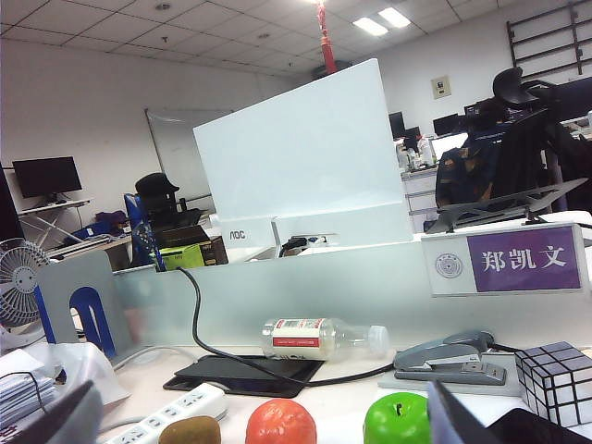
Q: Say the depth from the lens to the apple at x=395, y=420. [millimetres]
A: 375 mm
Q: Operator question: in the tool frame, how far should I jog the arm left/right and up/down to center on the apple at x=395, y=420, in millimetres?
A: 89 mm right and 265 mm down
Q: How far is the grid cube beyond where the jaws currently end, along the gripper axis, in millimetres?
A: 217 mm
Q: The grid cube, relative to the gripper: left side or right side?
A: Right
